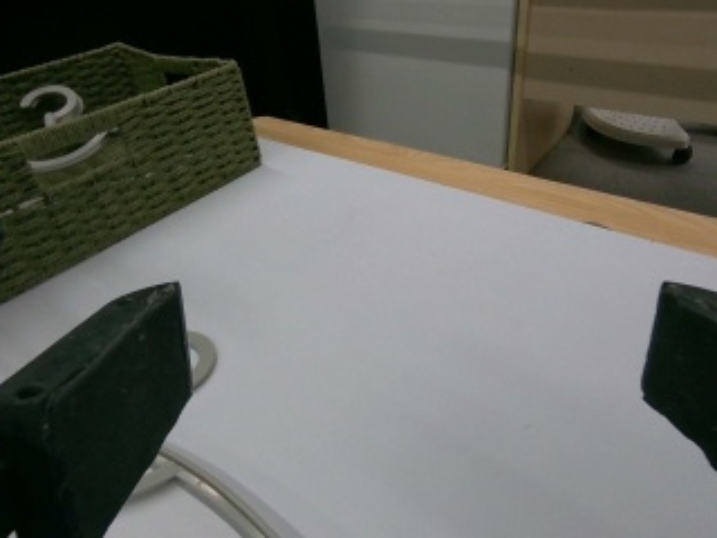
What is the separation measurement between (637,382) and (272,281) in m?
0.273

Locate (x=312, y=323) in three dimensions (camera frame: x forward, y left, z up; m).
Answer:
(0.360, 0.033, -0.040)

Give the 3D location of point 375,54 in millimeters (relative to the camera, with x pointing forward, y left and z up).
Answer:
(1655, -58, 730)

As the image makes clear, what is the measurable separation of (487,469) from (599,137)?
1934 millimetres

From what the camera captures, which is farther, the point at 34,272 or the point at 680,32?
the point at 680,32

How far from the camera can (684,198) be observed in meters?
1.487

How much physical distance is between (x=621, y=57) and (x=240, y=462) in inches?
54.84

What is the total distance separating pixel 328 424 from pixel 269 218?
0.253 metres

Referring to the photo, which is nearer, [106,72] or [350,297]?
[350,297]

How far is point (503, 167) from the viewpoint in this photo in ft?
5.239

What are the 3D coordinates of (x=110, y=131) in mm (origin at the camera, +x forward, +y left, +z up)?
(446, 225, 125)

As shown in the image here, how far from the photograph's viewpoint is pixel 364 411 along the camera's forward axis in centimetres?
29.5

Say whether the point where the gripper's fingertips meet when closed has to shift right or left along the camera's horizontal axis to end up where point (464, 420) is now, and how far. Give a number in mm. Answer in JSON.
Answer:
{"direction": "right", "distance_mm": 50}

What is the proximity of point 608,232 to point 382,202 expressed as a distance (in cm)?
20.8

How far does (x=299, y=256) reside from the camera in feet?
1.405

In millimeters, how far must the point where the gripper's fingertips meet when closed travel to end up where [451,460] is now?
183

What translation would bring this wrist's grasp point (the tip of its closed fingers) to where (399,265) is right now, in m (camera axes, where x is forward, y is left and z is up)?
(0.291, -0.023, 0.009)

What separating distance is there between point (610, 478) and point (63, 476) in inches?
10.24

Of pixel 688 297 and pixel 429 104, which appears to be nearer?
pixel 688 297

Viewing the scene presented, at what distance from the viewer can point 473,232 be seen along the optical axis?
430mm

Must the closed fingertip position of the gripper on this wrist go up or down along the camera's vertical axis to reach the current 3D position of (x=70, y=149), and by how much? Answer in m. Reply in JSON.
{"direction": "up", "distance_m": 0.110}

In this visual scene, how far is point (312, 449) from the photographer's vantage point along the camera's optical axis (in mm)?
278

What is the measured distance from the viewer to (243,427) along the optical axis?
29.5cm

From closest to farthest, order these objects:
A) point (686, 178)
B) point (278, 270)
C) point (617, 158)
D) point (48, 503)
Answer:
point (48, 503), point (278, 270), point (686, 178), point (617, 158)

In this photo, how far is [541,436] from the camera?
268 millimetres

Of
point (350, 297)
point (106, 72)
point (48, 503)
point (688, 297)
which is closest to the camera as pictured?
point (48, 503)

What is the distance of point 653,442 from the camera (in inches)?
10.11
